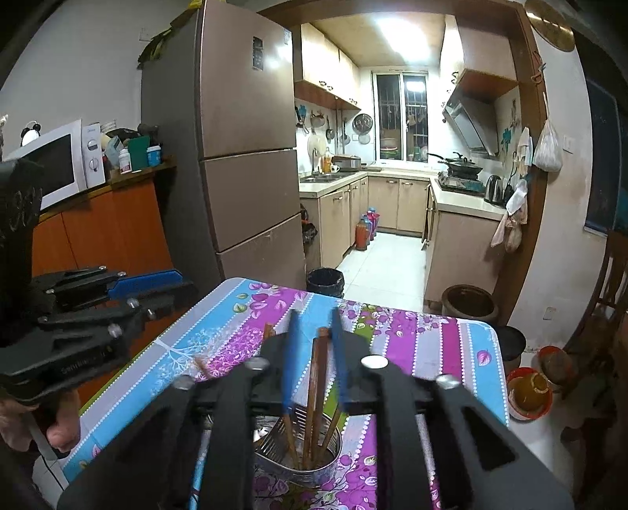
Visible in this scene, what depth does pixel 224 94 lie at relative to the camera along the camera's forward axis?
0.67m

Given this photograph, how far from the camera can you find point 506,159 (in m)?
1.21

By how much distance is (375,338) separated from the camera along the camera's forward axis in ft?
1.58

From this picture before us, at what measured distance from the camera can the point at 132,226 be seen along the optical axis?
0.71 metres

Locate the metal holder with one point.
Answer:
[298, 467]

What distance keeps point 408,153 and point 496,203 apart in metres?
1.98

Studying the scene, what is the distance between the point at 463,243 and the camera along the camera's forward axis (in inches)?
51.75

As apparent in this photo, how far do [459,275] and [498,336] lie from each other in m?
0.52

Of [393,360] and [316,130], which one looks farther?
[316,130]

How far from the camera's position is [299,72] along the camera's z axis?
1422mm

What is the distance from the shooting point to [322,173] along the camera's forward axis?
2.61 m

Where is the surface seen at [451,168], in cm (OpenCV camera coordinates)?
(117.4, -78.4, 172.8)

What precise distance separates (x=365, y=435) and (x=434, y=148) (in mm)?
3372

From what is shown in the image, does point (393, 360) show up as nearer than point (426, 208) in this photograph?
Yes

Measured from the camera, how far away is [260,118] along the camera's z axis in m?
0.86

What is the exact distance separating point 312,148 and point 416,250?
5.387ft

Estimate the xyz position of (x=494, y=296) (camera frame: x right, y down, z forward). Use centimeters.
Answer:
(123.1, 25.6, 130.2)
